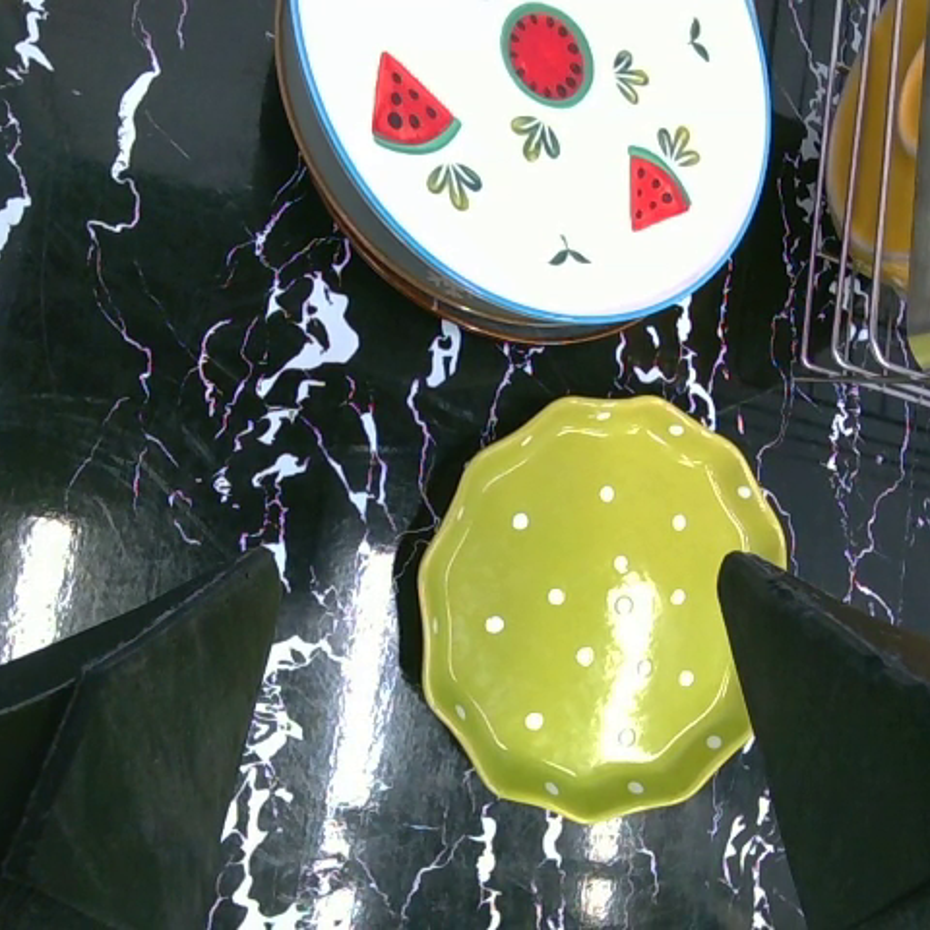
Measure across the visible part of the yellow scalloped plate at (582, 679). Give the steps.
Real size ≈ 18.9 cm
Edge pixels: (554, 810), (636, 399)
Size in the image = √((636 − 554)² + (810 − 399)²) = 419 px
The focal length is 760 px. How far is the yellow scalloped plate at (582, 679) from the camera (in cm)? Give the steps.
Depth = focal length × real size / size in the image = 760 × 18.9 / 419 = 34.3 cm
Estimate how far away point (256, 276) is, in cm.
31.4
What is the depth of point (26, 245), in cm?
28.3
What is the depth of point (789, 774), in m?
0.115
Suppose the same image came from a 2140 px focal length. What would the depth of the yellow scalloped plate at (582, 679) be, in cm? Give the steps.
Depth = focal length × real size / size in the image = 2140 × 18.9 / 419 = 96.5 cm
